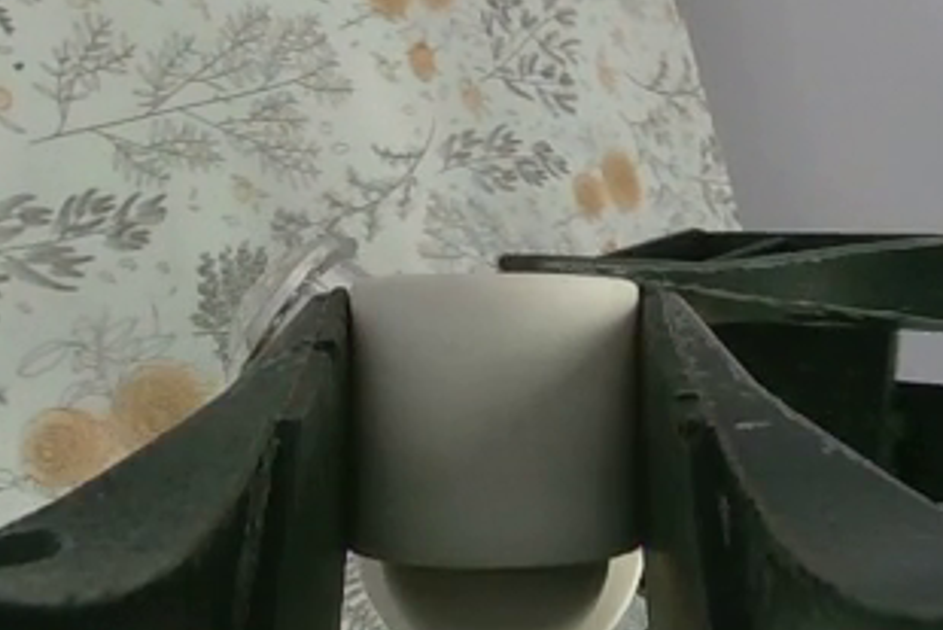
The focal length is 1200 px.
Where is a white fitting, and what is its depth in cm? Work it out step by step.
Position in the image: (494, 378)
Endpoints: (494, 275), (494, 567)
Apparent span = 567 - 275 = 292 px
Real span ≈ 3.1 cm
Depth = focal length × real span / apparent span = 1200 × 3.1 / 292 = 12.7 cm
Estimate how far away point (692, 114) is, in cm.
82.0
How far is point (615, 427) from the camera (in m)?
0.133
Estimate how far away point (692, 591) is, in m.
0.100
